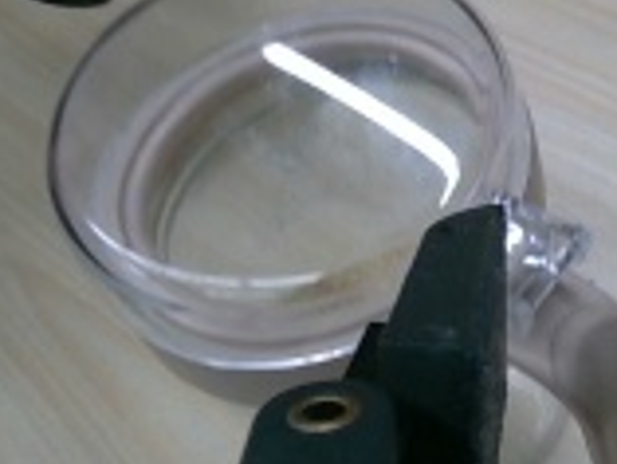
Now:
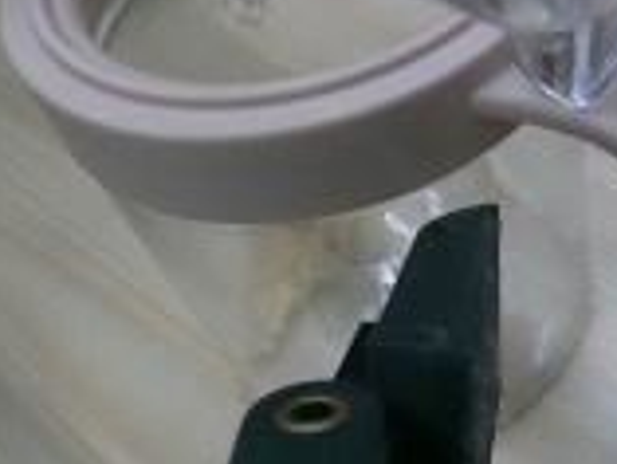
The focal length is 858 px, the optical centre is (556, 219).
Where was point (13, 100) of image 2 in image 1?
hidden
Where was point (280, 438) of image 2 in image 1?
on the gripper
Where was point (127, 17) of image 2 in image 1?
[190, 215]
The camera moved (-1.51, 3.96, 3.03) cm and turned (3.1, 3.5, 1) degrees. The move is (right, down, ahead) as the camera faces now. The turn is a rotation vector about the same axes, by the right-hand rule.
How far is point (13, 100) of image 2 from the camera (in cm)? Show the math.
In image 1: hidden, so can't triangulate
Depth by eye ≈ 24.2 cm
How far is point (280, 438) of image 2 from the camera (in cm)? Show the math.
In image 1: it moves with the camera, so can't triangulate
Depth by eye ≈ 6.5 cm
